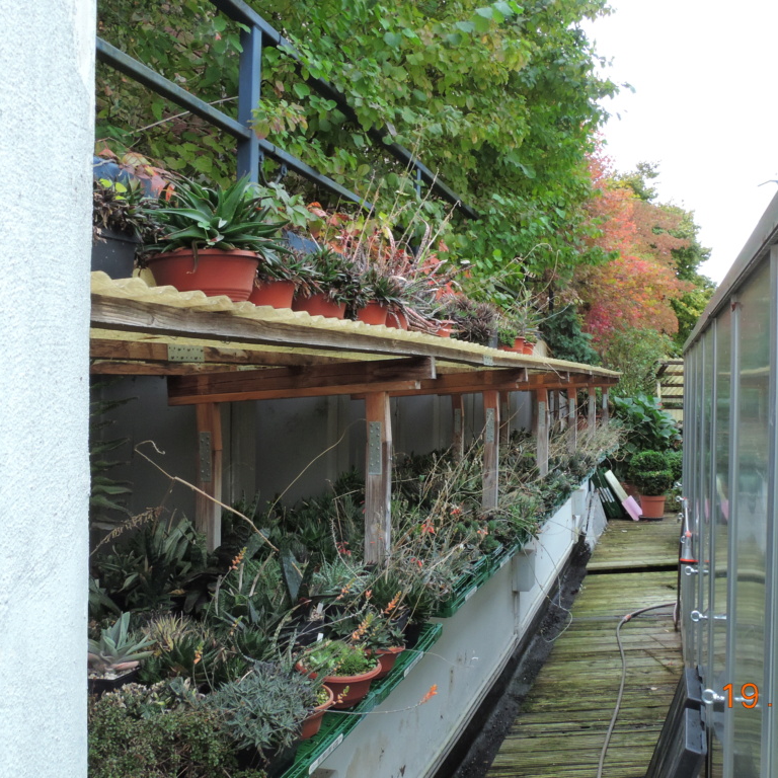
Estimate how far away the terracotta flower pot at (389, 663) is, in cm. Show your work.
Edges: (397, 646), (375, 679)
Real size ≈ 15.4 cm
Size in pixels = √((397 − 375)² + (679 − 646)²) = 40 px
Focal length ≈ 750 px
Depth = focal length × real size ÷ size in pixels = 750 × 15.4 ÷ 40 = 288.8 cm
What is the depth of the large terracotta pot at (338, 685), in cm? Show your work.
Edges: (297, 670), (381, 670)
Real size ≈ 29.6 cm
Size in pixels = 381 − 297 = 84 px
Depth = focal length × real size ÷ size in pixels = 750 × 29.6 ÷ 84 = 264.3 cm
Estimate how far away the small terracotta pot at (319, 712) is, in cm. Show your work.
Edges: (329, 687), (302, 740)
Real size ≈ 18.8 cm
Size in pixels = √((329 − 302)² + (740 − 687)²) = 59 px
Depth = focal length × real size ÷ size in pixels = 750 × 18.8 ÷ 59 = 239.0 cm
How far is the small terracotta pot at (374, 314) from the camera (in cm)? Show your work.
Edges: (357, 313), (387, 313)
Real size ≈ 15.2 cm
Size in pixels = 387 − 357 = 30 px
Depth = focal length × real size ÷ size in pixels = 750 × 15.2 ÷ 30 = 380.0 cm
